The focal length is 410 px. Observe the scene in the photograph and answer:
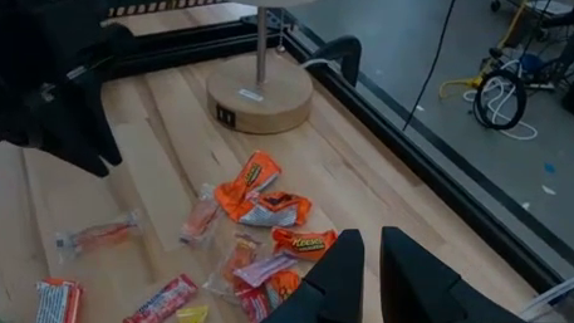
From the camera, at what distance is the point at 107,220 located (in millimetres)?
413

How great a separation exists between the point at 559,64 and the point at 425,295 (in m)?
2.843

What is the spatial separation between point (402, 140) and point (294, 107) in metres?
0.142

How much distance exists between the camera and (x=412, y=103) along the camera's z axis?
2.084 metres

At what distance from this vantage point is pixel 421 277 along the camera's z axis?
2.87 inches

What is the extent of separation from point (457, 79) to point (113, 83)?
6.975 feet

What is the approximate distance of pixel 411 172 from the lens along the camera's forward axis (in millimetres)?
488

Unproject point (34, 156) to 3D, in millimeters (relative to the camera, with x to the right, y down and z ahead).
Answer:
(-277, -5, 472)

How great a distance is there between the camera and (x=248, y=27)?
2.270 ft

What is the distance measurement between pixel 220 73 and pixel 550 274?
452 millimetres

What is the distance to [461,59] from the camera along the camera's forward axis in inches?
97.13

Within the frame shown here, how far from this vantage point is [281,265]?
0.371m

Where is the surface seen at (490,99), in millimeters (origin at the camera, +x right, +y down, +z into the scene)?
(1042, -315, 2010)

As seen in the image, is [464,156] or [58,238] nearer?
[58,238]

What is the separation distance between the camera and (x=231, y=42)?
2.149 feet

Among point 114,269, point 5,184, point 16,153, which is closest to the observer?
point 114,269

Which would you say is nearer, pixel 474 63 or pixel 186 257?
pixel 186 257

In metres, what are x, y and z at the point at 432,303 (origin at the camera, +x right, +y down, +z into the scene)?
(0.024, 0.023, 0.063)

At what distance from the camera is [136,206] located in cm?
42.7

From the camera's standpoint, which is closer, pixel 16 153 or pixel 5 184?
pixel 5 184

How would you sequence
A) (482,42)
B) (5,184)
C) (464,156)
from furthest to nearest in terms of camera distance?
(482,42) > (464,156) > (5,184)

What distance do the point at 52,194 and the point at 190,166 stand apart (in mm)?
139

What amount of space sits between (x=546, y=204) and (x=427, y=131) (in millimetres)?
608
